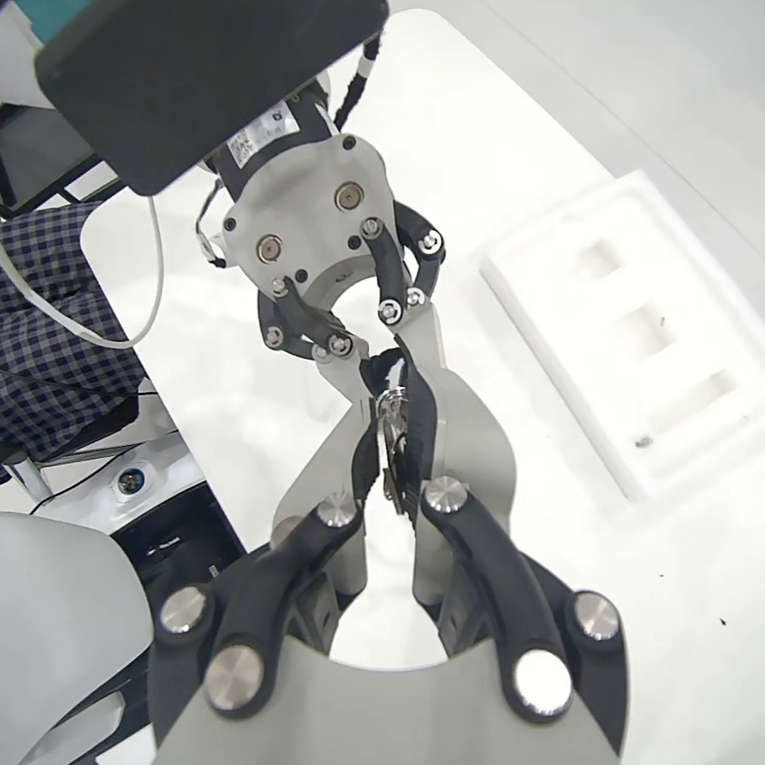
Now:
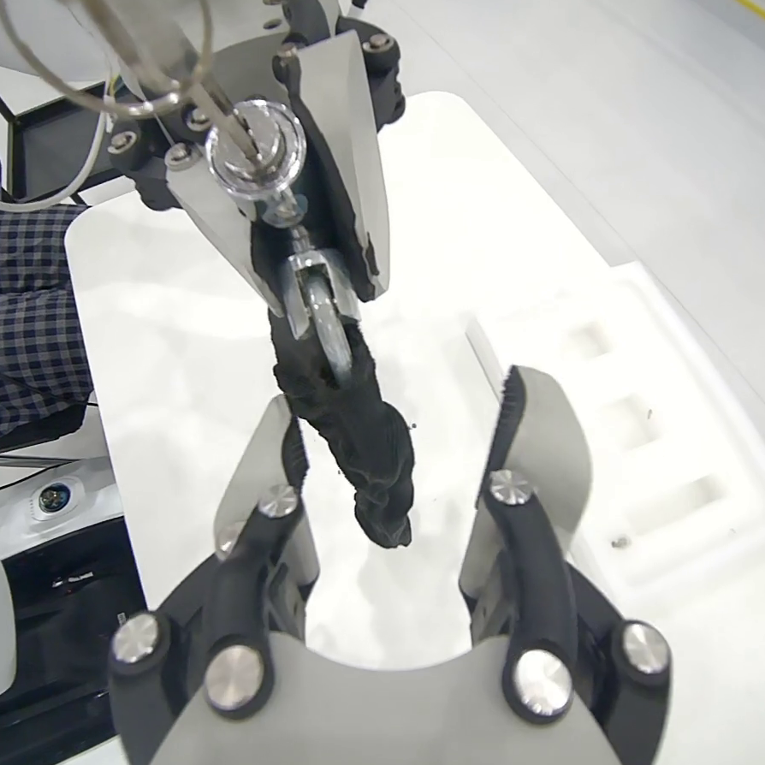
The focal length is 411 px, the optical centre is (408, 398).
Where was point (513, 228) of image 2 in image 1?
[510, 152]
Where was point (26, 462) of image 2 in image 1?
[97, 454]
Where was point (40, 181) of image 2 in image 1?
[26, 184]
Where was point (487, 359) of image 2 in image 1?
[504, 295]
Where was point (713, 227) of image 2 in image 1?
[717, 98]
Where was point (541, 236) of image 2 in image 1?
[539, 156]
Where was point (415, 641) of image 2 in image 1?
hidden
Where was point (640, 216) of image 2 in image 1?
[638, 97]
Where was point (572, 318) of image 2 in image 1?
[580, 239]
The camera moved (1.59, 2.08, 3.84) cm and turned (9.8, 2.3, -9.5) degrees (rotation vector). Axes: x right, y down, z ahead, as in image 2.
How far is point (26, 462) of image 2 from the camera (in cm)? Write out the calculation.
Same point in image 1: (97, 454)
Lens distortion: too large to triangulate
Estimated depth ≈ 65.8 cm
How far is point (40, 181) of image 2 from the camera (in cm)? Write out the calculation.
Same point in image 1: (26, 184)
Lens distortion: too large to triangulate
Estimated depth ≈ 83.6 cm
